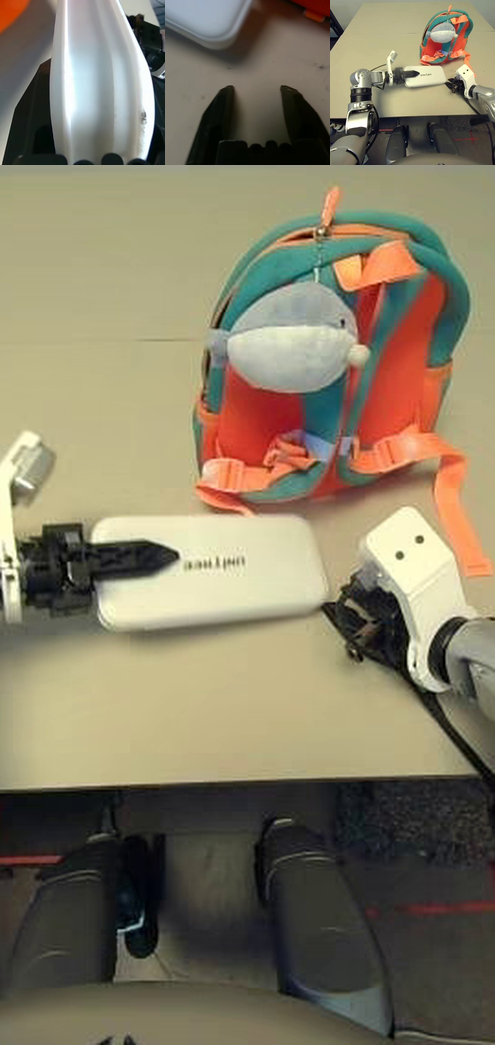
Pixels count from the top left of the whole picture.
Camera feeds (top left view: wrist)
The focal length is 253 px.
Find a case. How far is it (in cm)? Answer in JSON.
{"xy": [93, 46], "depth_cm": 9.1}
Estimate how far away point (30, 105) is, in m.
0.09
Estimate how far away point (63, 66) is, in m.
0.09
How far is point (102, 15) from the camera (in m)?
0.10
